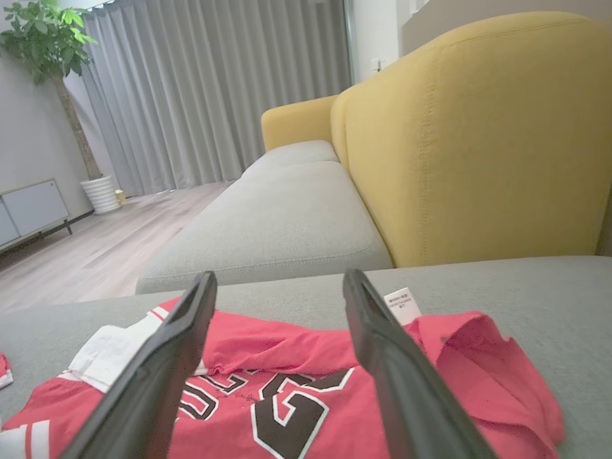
Input: Depth estimate for the jersey at (282, 376), please.
Output: 258 millimetres.
Input: What's the distance to the spot at pixel (375, 81) from the camera position?
Output: 864 millimetres.
Input: Between the spot at pixel (270, 327) and the spot at pixel (518, 20), what's closest to the camera?
Output: The spot at pixel (270, 327).
Input: Out of the spot at pixel (335, 42) and the spot at pixel (540, 173), which is closer in?
Output: The spot at pixel (540, 173).
Input: Which is the far one, the spot at pixel (529, 61) or the spot at pixel (169, 398)?
Output: The spot at pixel (529, 61).
